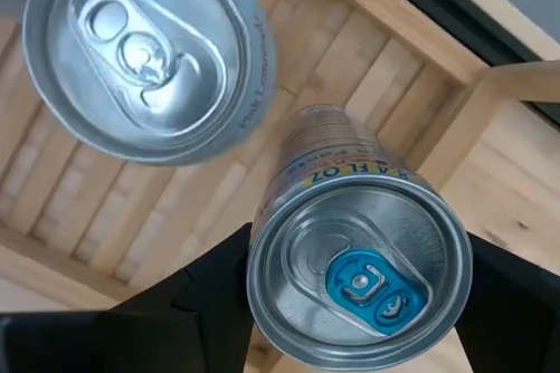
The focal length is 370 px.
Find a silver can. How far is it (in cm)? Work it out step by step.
Pixel: (149, 48)
Edges: (28, 68), (274, 68)
Span in the image = 274 − 28 = 246 px
Actual span ≈ 6.4 cm
Depth = focal length × actual span ÷ span in the image = 370 × 6.4 ÷ 246 = 9.6 cm
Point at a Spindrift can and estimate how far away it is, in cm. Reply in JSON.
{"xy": [360, 266], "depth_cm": 8.0}
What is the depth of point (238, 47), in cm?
9.1
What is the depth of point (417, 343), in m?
0.087
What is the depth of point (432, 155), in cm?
20.8
